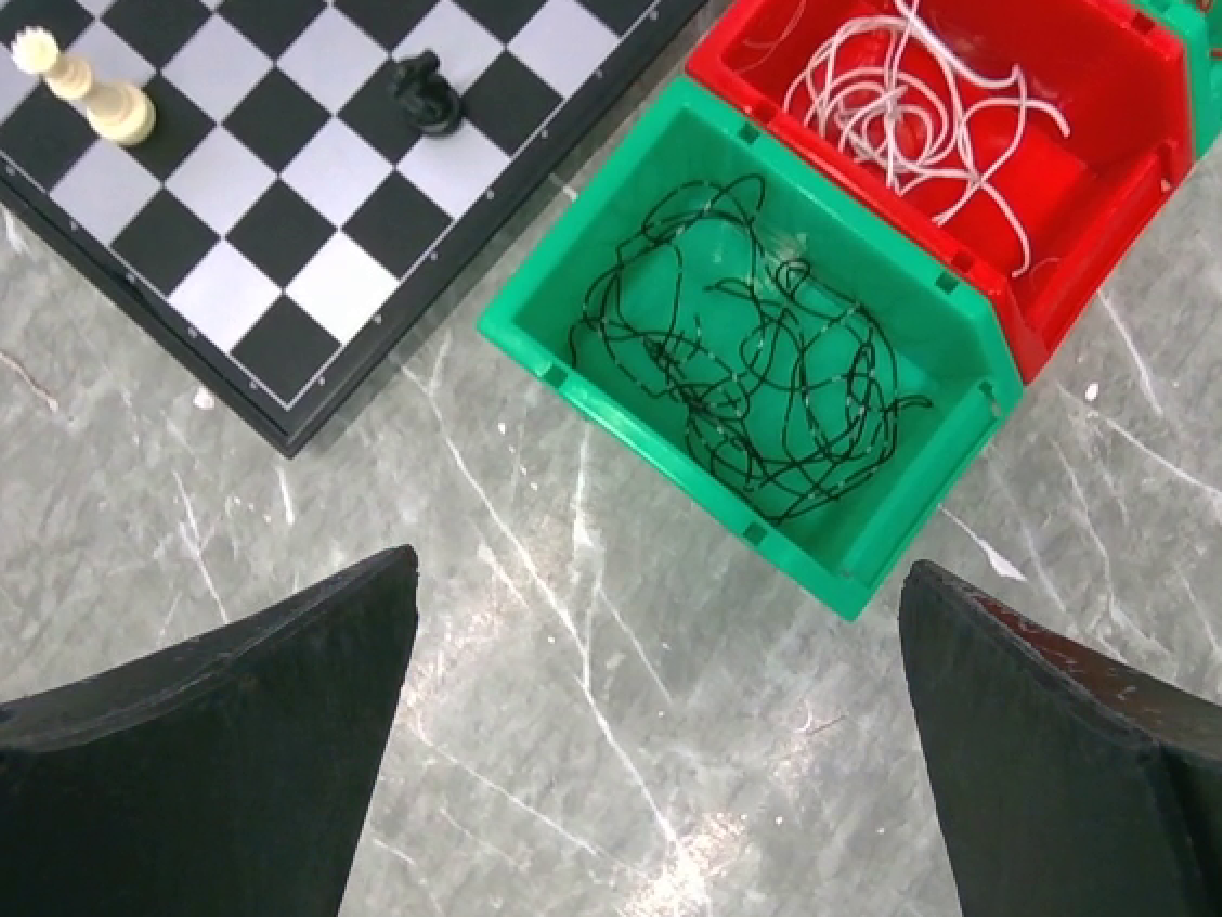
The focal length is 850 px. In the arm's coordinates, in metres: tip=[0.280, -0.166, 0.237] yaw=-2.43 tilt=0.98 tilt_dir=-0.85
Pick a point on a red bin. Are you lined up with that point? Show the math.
Red bin: at (1008, 7)
Where the gripper would land, going straight down: (682, 566)
Gap right in the picture ≈ 0.127 m
Gap up in the picture ≈ 0.222 m
Picture right, in the arm's axes = (cos(yaw), sin(yaw)) = (cos(-2.43), sin(-2.43)) = (-0.757, -0.653)
Picture up, in the arm's axes = (-sin(yaw), cos(yaw)) = (0.653, -0.757)
Move = gap right × picture right + gap up × picture up = 0.127 × (-0.757, -0.653) + 0.222 × (0.653, -0.757) = (0.049, -0.251) m
Target = tip + move = (0.280, -0.166) + (0.049, -0.251) = (0.329, -0.417) m
Distance to move = √(0.049² + (-0.251)²) = 0.256 m
Lined up (within 0.02 m)? 0.256 ≥ 0.02, so no
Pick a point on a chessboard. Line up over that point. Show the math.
Chessboard: at (276, 235)
Where the gripper would land, going straight down: (682, 566)
Gap right in the picture ≈ -0.175 m
Gap up in the picture ≈ 0.138 m
Picture right, in the arm's axes = (cos(yaw), sin(yaw)) = (cos(-2.43), sin(-2.43)) = (-0.757, -0.653)
Picture up, in the arm's axes = (-sin(yaw), cos(yaw)) = (0.653, -0.757)
Move = gap right × picture right + gap up × picture up = -0.175 × (-0.757, -0.653) + 0.138 × (0.653, -0.757) = (0.223, 0.010) m
Target = tip + move = (0.280, -0.166) + (0.223, 0.010) = (0.503, -0.156) m
Distance to move = √(0.223² + 0.010²) = 0.223 m
Already lined up (within 0.02 m)? 0.223 ≥ 0.02, so no
